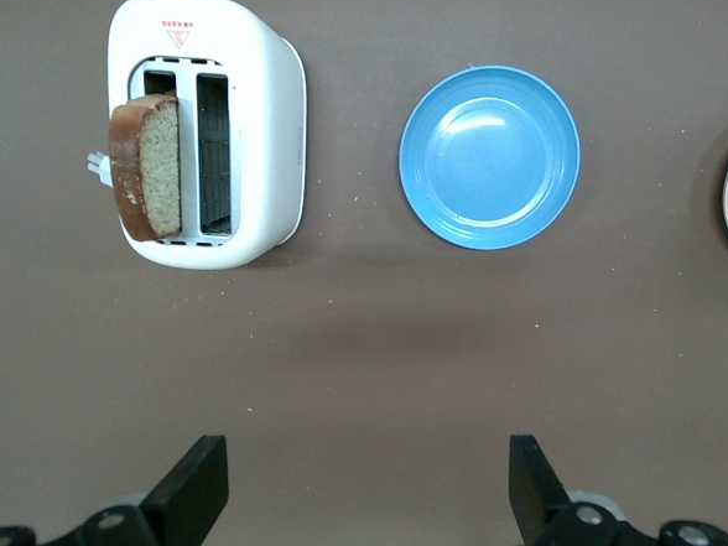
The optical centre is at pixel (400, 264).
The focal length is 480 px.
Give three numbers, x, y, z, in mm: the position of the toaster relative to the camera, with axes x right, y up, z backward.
(-157, 169, -367)
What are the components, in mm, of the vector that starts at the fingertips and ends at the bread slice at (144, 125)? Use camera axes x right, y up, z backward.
(-164, 157, -160)
